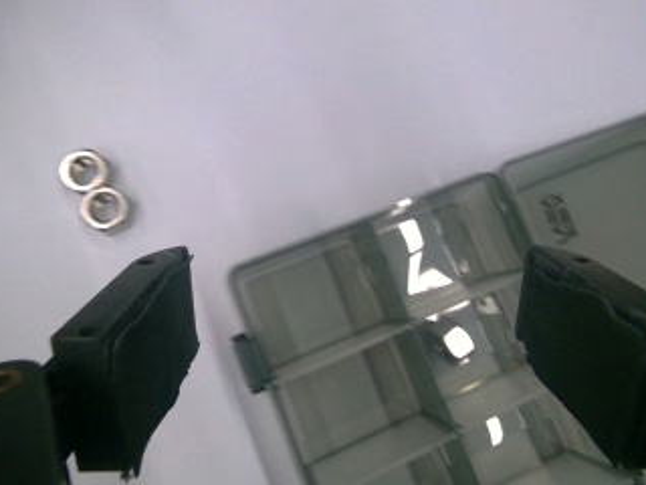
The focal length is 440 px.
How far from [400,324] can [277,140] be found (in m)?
0.11

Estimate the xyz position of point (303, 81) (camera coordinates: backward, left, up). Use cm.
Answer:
(-23.6, 1.0, 8.7)

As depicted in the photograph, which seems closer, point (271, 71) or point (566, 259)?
point (566, 259)

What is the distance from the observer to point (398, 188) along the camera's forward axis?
0.23 metres

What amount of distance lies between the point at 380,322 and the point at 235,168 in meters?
0.11

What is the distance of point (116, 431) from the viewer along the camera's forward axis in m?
0.07

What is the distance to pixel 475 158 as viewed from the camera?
24.2 cm

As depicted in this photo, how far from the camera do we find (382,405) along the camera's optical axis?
0.706 feet

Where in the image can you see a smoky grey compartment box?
(364, 334)

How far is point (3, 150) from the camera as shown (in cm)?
21.1

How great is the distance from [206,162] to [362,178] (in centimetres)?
8.1

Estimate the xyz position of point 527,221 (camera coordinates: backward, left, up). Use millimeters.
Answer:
(-220, -102, 11)

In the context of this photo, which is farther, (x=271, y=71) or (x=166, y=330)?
(x=271, y=71)

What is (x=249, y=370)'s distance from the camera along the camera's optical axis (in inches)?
7.04

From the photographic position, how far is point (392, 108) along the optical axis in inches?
9.47

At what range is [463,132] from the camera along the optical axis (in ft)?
0.80

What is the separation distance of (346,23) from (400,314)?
0.534 feet

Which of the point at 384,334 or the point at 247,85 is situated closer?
the point at 384,334
